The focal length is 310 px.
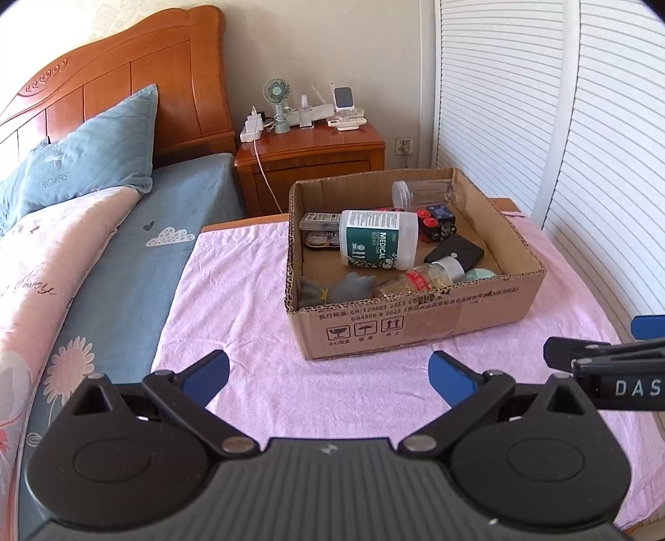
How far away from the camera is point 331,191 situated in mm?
439

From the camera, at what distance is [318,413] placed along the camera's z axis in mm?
259

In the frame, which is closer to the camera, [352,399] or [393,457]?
[393,457]

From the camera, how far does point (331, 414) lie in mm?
257

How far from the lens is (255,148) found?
0.874m

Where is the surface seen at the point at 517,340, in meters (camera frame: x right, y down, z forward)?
(0.203, 0.065, 0.283)

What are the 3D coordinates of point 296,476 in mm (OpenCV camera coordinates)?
(-6, 37, 50)

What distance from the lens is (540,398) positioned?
0.225ft

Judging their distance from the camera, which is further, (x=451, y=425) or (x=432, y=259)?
(x=432, y=259)

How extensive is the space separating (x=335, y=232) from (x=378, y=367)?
186 mm

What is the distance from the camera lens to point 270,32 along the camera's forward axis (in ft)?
2.973

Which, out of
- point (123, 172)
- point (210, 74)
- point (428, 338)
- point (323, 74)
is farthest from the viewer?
point (323, 74)

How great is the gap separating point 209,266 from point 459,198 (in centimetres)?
38.5

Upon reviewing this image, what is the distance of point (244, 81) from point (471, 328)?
3.963ft

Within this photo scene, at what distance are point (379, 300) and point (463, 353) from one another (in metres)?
0.117

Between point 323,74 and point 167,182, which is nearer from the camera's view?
point 167,182

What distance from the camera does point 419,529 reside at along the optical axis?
0.118 ft

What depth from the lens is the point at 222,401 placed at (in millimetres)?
272

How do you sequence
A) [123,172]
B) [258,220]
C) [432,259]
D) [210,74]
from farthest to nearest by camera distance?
1. [210,74]
2. [123,172]
3. [258,220]
4. [432,259]

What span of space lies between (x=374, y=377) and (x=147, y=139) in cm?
102.3

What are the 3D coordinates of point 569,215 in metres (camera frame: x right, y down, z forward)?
(0.528, -0.139, 0.514)

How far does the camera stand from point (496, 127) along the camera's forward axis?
765mm

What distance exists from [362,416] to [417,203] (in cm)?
30.7
